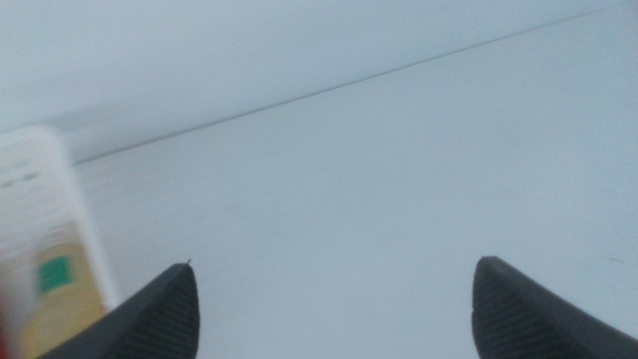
Q1. Could you work out how far sideways the hand has to go to line up with the bottle seen at x=70, y=309?
1: right: 8.0 inches 2: left: 8.0 inches
A1. 2

Q2. Determine, in the wrist camera frame, whether the TCP must shift up or down to point straight at the bottle seen at x=70, y=309.
1: up 2: down
A2. 2

